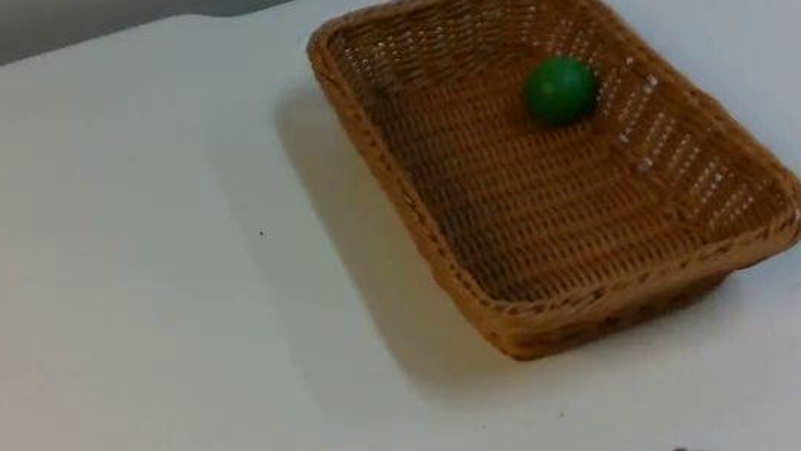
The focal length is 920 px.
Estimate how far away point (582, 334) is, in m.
0.50
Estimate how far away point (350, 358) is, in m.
0.52
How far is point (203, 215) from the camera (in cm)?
61.2
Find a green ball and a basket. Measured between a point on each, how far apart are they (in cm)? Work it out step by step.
Green ball: pixel (562, 83), depth ≈ 60.0 cm
Basket: pixel (585, 229), depth ≈ 56.0 cm
Offset across the image ≈ 9.6 cm
Depth offset = 60.0 - 56.0 = 4.0 cm
Total distance = sqrt(offset across the image^2 + depth offset^2) = sqrt(9.6^2 + 4.0^2) = 10.4 cm
